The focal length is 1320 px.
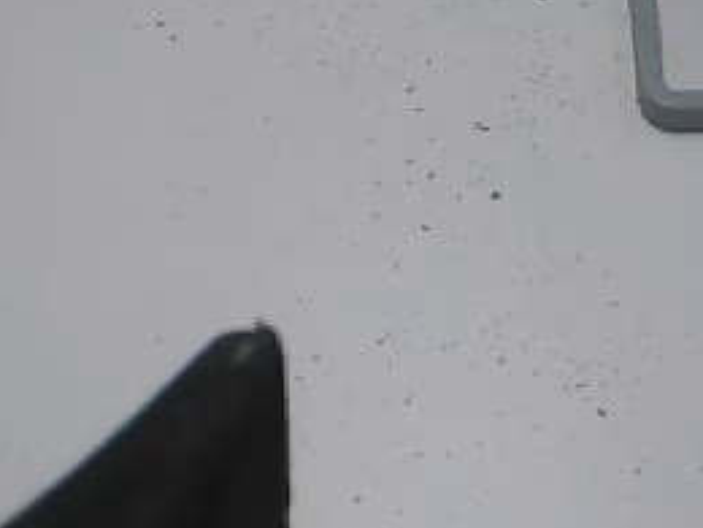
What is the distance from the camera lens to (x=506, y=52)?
0.417m

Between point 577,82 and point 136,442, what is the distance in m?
0.327

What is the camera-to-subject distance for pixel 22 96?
42.9 cm

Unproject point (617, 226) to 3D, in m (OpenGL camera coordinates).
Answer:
(0.077, 0.010, -0.381)

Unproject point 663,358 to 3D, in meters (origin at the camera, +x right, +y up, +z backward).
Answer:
(0.084, -0.026, -0.359)

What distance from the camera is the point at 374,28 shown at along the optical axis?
0.428 metres

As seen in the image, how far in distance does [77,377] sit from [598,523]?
144 mm

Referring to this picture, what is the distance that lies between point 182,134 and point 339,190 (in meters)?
0.054

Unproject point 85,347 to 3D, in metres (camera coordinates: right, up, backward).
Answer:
(-0.071, -0.022, -0.382)

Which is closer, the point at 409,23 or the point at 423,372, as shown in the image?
the point at 423,372

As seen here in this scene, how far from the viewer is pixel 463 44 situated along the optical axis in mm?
420

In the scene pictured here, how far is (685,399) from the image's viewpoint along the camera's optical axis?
0.352 meters

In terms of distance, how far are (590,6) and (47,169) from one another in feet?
0.580

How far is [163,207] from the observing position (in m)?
0.402

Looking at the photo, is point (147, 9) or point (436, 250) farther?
point (147, 9)

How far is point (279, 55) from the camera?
42.7cm

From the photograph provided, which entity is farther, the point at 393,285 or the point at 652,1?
the point at 652,1

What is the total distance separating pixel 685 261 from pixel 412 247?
0.078 m

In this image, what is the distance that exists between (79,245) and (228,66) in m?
0.073

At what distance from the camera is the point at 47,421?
37.2cm

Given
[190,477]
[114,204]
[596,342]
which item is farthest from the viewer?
[114,204]

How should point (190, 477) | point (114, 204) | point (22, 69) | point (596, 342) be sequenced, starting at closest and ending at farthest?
point (190, 477) < point (596, 342) < point (114, 204) < point (22, 69)

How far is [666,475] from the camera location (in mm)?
343
